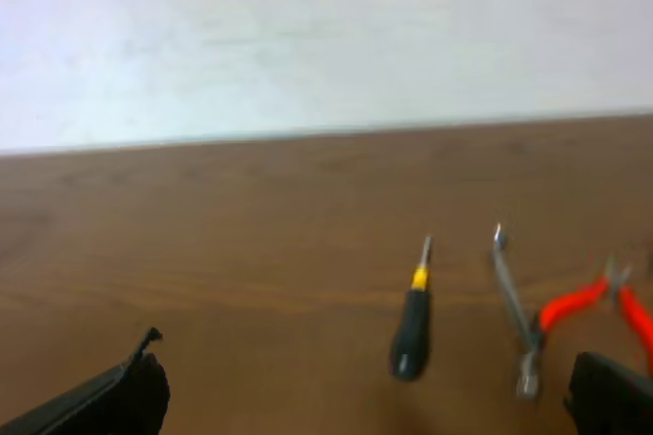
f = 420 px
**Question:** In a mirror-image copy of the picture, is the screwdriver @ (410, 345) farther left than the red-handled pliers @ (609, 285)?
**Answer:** no

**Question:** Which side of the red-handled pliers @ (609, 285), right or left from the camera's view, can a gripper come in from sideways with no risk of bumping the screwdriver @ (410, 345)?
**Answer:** right

